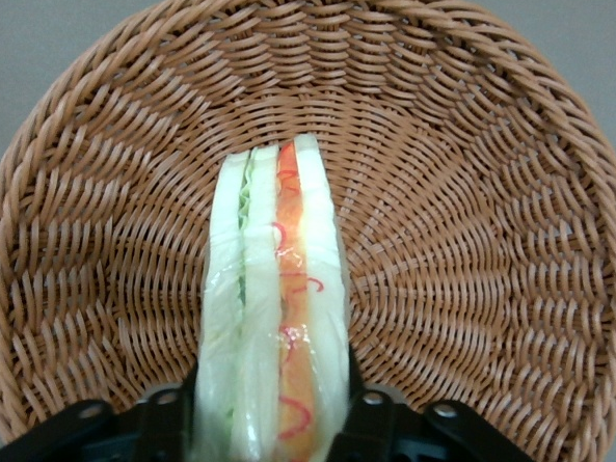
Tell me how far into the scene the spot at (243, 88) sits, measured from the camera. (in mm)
206

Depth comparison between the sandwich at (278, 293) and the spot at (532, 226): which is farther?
spot at (532, 226)

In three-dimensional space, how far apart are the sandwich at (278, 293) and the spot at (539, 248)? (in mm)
145

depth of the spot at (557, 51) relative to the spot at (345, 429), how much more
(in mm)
134

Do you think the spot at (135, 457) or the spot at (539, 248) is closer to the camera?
spot at (135, 457)

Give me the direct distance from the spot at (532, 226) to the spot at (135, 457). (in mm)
198

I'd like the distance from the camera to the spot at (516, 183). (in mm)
202

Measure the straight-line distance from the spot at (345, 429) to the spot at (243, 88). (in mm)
168

